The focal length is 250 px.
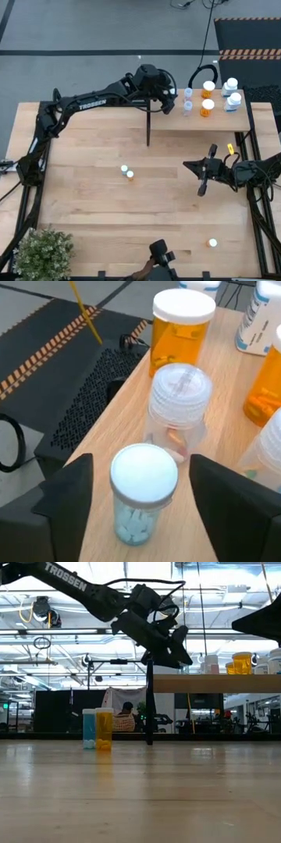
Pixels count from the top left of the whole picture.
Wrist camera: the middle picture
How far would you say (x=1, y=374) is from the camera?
1.652 meters

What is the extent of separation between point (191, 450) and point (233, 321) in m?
0.207

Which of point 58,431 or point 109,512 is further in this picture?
point 58,431

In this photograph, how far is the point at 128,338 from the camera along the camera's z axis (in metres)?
1.015

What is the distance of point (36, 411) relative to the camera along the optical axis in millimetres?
1451

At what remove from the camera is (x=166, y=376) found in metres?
0.134

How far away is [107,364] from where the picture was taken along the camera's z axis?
0.920 meters

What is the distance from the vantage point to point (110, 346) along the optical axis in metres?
0.992

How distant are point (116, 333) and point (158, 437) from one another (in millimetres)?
2086

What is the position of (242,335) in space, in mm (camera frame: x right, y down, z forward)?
(100, -85, 258)

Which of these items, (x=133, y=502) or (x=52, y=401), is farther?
(x=52, y=401)

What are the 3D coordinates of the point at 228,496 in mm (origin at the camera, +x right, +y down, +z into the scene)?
(26, 22, 77)

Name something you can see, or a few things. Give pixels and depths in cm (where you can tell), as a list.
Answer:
- white cap (144, 491): 9.4 cm
- white-and-blue bottle (272, 312): 23.0 cm
- clear ribbed-cap bottle (180, 405)

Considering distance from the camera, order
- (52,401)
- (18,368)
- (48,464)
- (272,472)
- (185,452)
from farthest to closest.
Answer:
(18,368)
(52,401)
(48,464)
(185,452)
(272,472)

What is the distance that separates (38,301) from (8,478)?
6.431ft

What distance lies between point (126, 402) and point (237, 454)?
0.293 ft

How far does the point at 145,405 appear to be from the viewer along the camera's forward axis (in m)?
0.202

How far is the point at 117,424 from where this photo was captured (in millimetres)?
186
